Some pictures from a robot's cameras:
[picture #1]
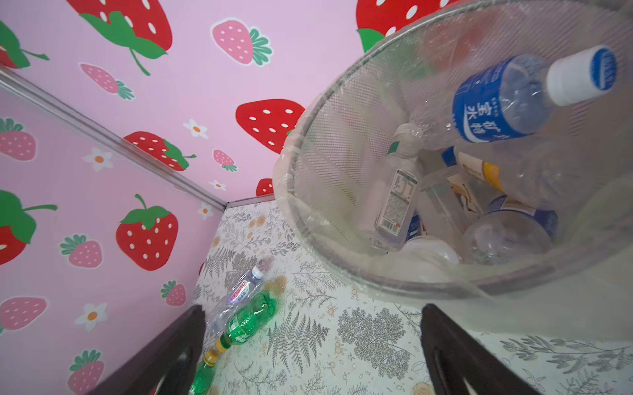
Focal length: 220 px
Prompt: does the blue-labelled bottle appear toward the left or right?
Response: Right.

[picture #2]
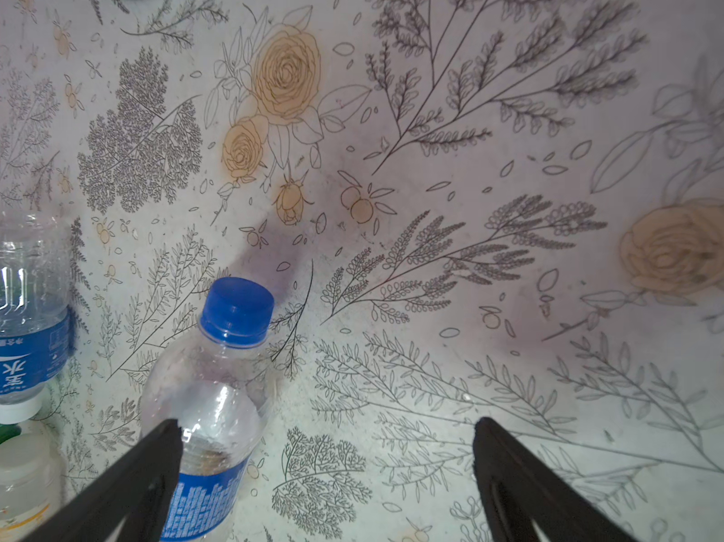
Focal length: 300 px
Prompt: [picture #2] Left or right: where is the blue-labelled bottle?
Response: Left.

